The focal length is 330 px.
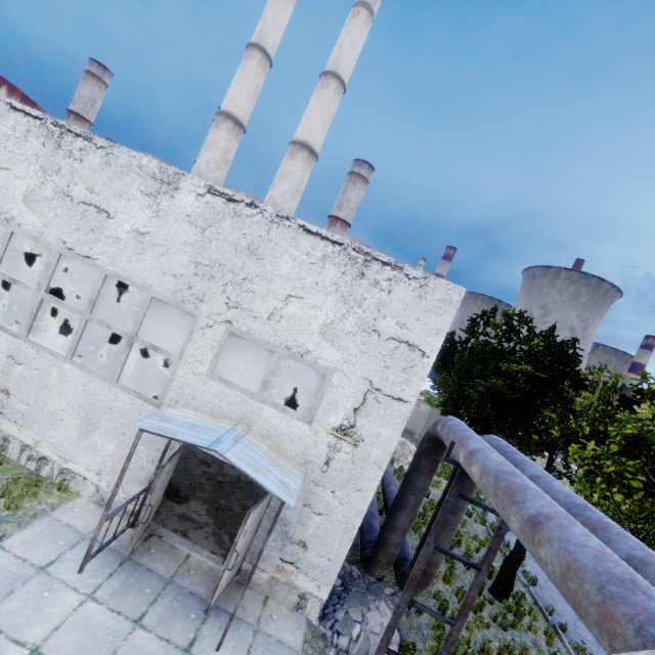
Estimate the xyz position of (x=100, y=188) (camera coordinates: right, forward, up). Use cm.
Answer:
(-542, 783, 331)

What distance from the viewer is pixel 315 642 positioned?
6785 mm

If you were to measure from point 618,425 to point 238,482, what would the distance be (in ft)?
34.7

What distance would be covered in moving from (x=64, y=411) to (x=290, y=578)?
21.5 feet

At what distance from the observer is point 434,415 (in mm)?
24688

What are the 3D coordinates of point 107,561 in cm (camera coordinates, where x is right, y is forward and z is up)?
(-440, 657, -469)

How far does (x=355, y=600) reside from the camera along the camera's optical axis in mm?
7652

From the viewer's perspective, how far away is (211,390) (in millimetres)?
7512

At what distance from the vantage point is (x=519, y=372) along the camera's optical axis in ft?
37.0

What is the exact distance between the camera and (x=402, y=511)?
24.6 feet

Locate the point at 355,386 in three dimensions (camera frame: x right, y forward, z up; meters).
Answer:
(0.62, 7.21, -1.30)

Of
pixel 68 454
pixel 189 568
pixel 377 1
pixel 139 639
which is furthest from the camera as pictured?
pixel 377 1

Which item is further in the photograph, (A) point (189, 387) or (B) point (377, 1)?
(B) point (377, 1)

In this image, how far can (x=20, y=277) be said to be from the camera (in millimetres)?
15320

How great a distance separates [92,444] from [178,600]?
12.9ft

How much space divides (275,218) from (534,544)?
7.01 meters

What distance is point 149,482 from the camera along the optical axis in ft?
24.6

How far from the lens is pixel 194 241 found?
759 cm

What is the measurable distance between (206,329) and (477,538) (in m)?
14.5

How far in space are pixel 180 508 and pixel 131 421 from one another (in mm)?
2817

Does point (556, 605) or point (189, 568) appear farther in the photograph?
point (556, 605)

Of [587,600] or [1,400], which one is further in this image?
[1,400]

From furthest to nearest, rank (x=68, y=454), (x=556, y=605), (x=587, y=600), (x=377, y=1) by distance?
(x=377, y=1), (x=556, y=605), (x=68, y=454), (x=587, y=600)
